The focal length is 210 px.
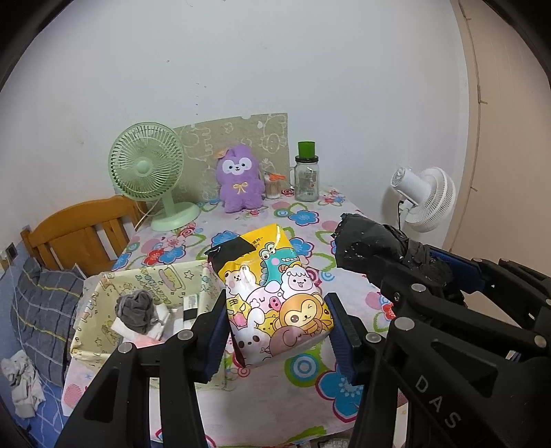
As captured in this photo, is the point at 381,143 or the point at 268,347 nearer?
the point at 268,347

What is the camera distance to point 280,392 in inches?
8.36

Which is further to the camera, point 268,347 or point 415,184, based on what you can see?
point 415,184

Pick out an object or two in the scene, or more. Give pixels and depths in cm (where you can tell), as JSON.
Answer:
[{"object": "yellow box", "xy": [103, 331]}, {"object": "floral table", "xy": [310, 221], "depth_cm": 55.8}, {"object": "yellow cartoon-animal pack", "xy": [276, 293], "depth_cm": 10.5}]

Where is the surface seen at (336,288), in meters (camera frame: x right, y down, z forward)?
(0.103, 0.083, 0.352)

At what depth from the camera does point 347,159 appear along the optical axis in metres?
0.756

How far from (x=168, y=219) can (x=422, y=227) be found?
0.920 m

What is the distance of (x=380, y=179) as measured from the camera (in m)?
0.826

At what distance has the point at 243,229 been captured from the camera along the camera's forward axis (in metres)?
0.543

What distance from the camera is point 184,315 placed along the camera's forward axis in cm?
24.9

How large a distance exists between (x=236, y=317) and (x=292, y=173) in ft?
2.355

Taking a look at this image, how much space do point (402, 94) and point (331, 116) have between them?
1.251 feet

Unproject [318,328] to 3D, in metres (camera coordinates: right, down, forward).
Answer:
(0.020, 0.042, 0.095)

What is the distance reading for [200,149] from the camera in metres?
0.642

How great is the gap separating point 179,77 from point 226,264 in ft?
2.367

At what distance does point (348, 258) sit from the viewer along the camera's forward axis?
0.129m

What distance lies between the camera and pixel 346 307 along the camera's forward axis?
31.6 centimetres

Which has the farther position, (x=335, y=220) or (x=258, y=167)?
(x=258, y=167)
